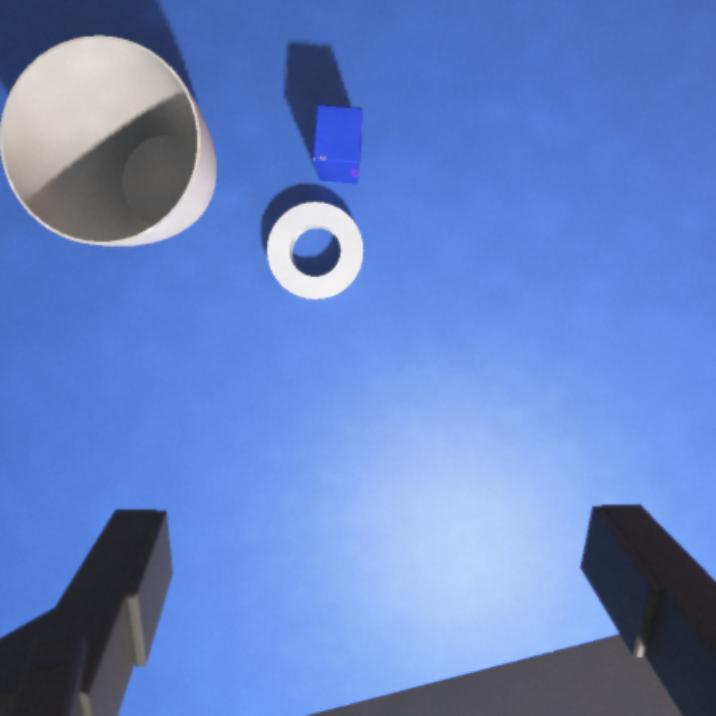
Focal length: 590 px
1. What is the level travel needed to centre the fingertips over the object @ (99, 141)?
17.4 centimeters
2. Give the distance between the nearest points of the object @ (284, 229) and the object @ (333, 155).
1.6 centimeters
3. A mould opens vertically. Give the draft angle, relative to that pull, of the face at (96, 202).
14°
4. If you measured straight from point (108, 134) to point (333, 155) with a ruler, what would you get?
14.4 centimeters
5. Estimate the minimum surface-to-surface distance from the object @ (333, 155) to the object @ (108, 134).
5.3 centimeters
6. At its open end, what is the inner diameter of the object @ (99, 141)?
9.5 centimeters
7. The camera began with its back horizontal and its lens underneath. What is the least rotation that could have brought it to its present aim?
6°
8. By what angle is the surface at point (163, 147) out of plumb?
90°
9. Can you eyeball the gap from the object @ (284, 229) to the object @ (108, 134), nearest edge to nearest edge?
4.1 centimeters
